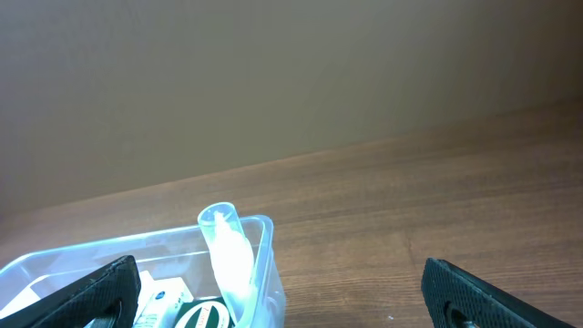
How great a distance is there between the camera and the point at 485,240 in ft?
1.024

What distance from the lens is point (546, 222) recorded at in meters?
0.312

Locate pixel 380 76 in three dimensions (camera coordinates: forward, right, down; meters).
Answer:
(0.542, 0.168, -0.160)

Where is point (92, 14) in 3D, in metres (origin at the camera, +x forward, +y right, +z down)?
(0.524, -0.352, -0.267)

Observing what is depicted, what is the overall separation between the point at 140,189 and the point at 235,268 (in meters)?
0.559

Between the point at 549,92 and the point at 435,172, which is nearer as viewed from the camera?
the point at 435,172

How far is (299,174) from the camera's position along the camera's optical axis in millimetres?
558

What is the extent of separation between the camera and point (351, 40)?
51.6 centimetres

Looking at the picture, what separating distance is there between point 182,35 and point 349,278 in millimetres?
488

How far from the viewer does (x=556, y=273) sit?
262mm

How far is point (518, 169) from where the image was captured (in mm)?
403

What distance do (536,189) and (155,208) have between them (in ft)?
2.033

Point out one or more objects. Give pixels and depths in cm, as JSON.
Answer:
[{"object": "bottle", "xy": [228, 260], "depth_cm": 22.8}]

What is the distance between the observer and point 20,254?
22.17 inches

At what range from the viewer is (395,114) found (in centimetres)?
57.4

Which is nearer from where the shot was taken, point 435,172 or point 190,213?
point 435,172

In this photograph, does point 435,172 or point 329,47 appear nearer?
point 435,172

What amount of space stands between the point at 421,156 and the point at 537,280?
267mm
